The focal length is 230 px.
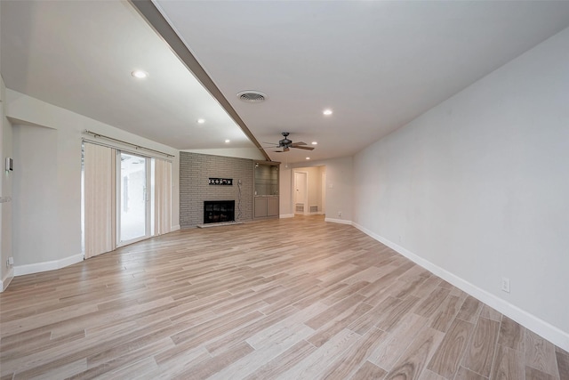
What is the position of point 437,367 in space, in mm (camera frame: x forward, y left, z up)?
(1550, -1054, -1216)

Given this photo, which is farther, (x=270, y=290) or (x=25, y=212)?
(x=25, y=212)

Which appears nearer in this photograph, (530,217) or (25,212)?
(530,217)

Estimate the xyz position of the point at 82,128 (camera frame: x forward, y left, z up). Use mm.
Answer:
(3781, 3391, 1029)

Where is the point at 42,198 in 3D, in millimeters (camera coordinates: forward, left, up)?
(3334, 3581, -131)

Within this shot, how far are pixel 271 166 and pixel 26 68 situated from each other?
7.55m

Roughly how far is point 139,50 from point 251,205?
698 cm

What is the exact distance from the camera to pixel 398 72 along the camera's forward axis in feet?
7.62

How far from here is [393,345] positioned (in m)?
1.76

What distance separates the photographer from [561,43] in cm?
181

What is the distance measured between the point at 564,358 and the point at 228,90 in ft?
12.5

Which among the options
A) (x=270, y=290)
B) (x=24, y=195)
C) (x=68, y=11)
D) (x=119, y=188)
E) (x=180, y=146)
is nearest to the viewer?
(x=68, y=11)

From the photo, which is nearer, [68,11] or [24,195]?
[68,11]

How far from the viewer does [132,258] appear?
3.96 metres

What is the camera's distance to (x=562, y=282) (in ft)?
5.81

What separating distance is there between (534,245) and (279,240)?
4.20m

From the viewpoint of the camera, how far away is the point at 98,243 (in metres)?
4.10

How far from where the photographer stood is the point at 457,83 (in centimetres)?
260

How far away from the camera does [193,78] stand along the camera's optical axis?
2.70 meters

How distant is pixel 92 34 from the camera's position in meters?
1.86

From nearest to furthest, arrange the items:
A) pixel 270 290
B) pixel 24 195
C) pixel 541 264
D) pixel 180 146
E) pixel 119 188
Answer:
pixel 541 264
pixel 270 290
pixel 24 195
pixel 119 188
pixel 180 146

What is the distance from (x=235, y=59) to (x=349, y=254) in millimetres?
3682

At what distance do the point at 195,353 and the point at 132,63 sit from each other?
2737 millimetres
